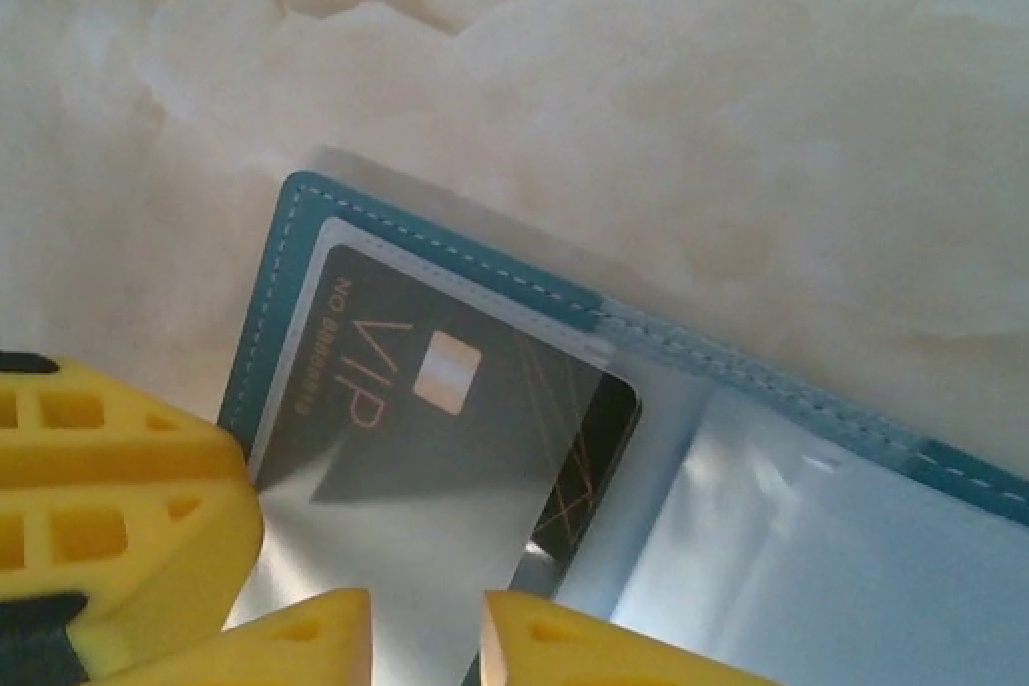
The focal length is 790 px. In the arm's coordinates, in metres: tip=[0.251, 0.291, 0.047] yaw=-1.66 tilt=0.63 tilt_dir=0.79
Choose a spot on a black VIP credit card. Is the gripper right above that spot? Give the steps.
Black VIP credit card: at (425, 395)
Spot straight below the gripper: (521, 554)
Offset right in the image ≈ -0.016 m
Offset up in the image ≈ 0.024 m
Image right, in the arm's axes = (cos(yaw), sin(yaw)) = (cos(-1.66), sin(-1.66)) = (-0.089, -0.996)
Image up, in the arm's axes = (-sin(yaw), cos(yaw)) = (0.996, -0.089)
Move = offset right * image right + offset up * image up = -0.016 * (-0.089, -0.996) + 0.024 * (0.996, -0.089) = (0.025, 0.014) m
Goal = tip + move = (0.251, 0.291) + (0.025, 0.014) = (0.276, 0.305) m
Distance to move = sqrt(0.025^2 + 0.014^2) = 0.029 m
Lined up (within 0.02 m)? 0.029 >= 0.02, so no
